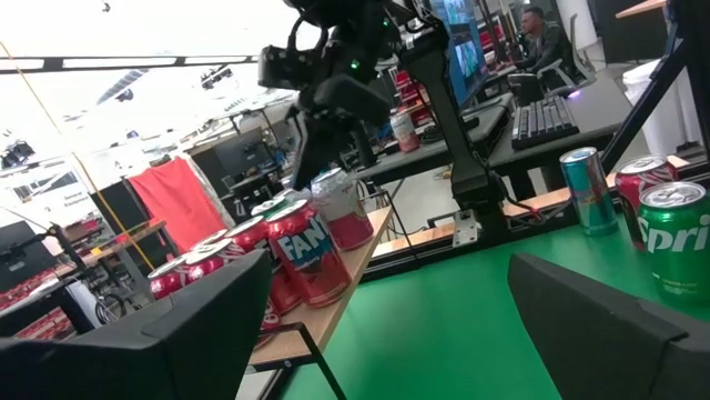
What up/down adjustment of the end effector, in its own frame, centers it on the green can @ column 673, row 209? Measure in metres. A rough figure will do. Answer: 0.07 metres down
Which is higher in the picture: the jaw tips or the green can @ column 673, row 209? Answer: the green can @ column 673, row 209
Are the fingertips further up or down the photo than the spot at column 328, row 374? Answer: up
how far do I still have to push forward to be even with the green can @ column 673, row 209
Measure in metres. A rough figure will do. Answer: roughly 0.24 metres
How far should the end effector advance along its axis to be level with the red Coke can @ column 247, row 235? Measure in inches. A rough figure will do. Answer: roughly 12 inches
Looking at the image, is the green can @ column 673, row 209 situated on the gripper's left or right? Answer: right
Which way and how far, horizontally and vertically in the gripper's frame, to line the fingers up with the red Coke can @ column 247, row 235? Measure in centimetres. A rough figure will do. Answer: 14 centimetres to the left / 13 centimetres down
